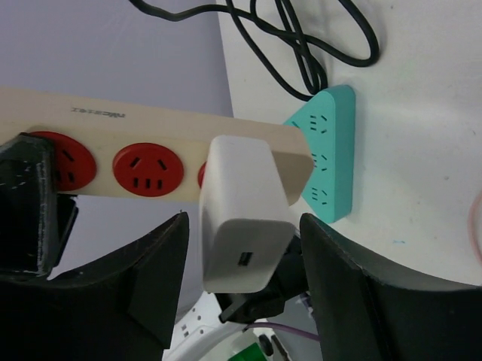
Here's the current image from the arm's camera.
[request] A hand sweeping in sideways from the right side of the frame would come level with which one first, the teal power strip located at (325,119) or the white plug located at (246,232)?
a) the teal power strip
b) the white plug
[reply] a) the teal power strip
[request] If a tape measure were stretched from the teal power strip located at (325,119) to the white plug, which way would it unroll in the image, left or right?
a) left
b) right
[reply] a) left
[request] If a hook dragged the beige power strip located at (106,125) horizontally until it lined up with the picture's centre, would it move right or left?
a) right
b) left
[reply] a) right
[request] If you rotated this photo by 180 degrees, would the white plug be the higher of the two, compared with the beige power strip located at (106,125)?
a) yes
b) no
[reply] a) yes
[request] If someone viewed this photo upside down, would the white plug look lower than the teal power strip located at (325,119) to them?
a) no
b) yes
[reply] a) no
